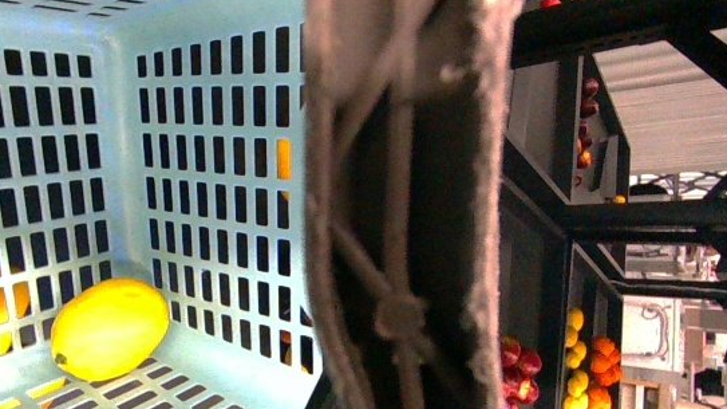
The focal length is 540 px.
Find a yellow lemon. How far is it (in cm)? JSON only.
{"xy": [110, 329], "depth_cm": 31.4}
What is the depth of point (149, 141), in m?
0.329
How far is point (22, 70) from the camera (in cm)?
28.4
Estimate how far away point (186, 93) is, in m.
0.299
